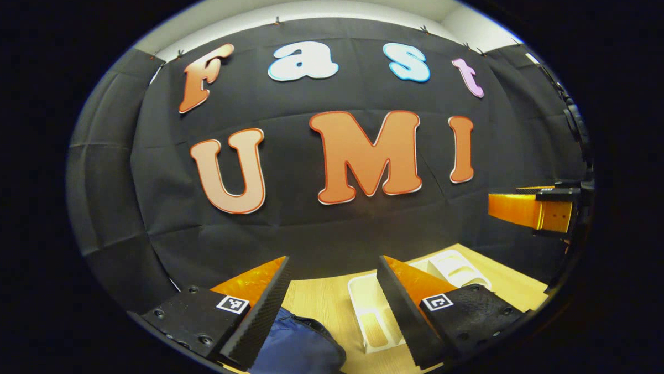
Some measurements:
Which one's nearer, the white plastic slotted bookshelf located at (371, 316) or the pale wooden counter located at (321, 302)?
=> white plastic slotted bookshelf
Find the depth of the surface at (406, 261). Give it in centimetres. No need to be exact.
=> 68
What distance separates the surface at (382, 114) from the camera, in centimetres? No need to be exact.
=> 51
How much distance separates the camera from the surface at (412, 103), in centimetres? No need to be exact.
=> 50
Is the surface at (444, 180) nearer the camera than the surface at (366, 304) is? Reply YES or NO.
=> NO
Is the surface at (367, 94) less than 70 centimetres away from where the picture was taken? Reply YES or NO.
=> YES
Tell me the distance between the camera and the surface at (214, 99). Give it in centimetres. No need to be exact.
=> 47
